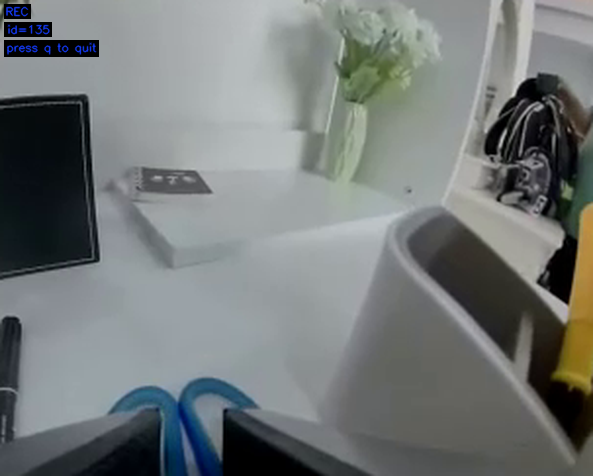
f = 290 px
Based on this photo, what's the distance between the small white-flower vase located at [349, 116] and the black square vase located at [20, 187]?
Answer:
44.8 cm
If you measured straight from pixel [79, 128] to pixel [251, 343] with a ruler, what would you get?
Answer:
16.5 cm
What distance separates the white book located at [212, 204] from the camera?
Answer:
28.6 cm
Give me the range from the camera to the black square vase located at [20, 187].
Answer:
12.4 cm
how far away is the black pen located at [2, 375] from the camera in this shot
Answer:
7.6 cm
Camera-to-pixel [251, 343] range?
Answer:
16.1 cm
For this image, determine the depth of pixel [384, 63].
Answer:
38.8 cm
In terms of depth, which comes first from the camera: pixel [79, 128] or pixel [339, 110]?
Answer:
pixel [79, 128]
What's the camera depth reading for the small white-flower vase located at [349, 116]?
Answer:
46.8 cm
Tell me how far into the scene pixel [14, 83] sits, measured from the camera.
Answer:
20.5 cm
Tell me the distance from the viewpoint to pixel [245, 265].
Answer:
23.0 cm
